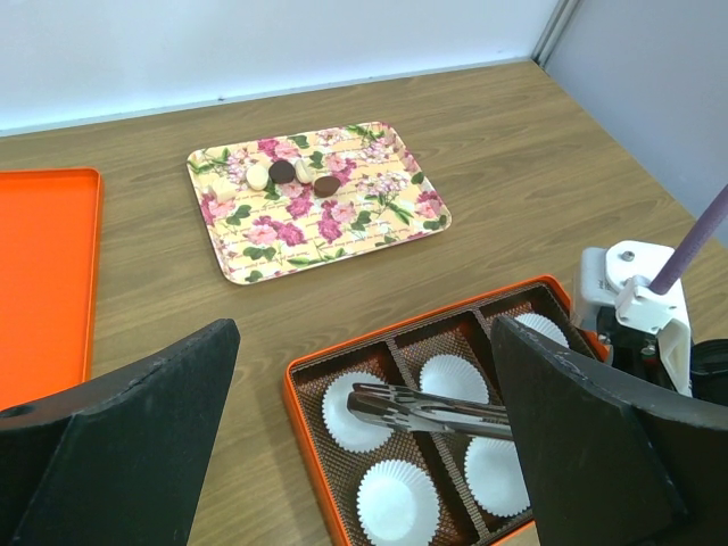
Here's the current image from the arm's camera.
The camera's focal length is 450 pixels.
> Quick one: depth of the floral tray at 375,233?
0.555 m.
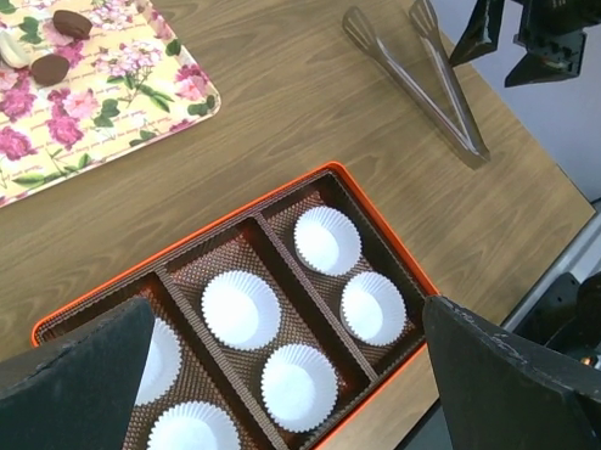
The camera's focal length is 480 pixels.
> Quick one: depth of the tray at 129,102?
0.482 m.
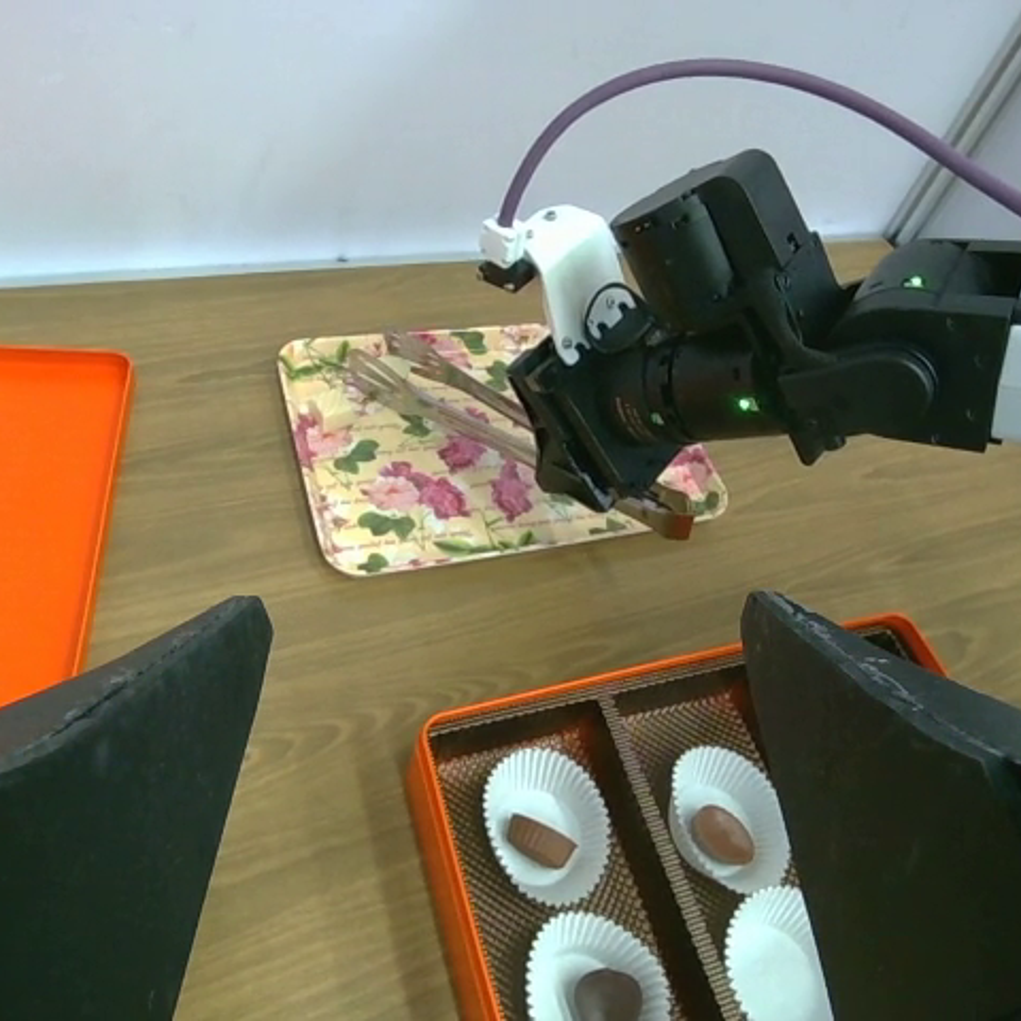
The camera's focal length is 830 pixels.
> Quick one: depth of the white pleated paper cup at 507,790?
0.440 m.
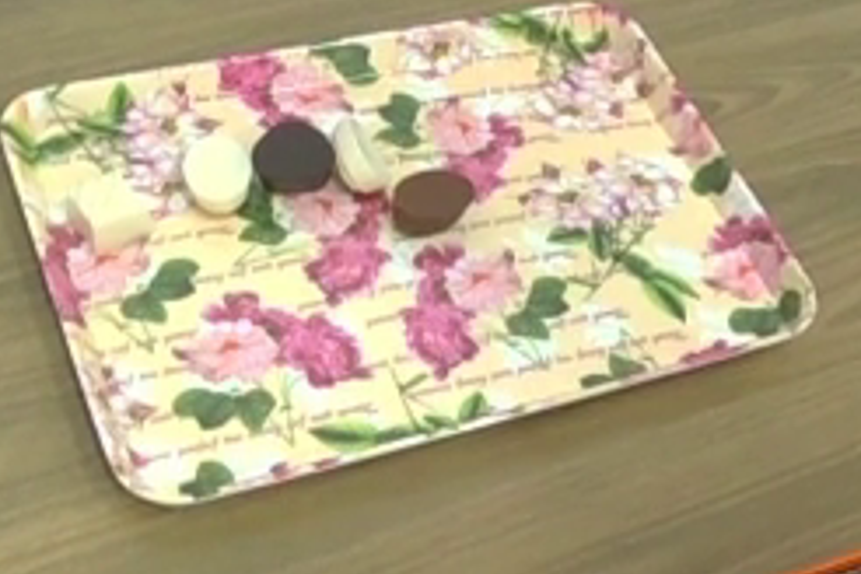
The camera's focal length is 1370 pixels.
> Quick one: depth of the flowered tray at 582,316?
0.562 m.
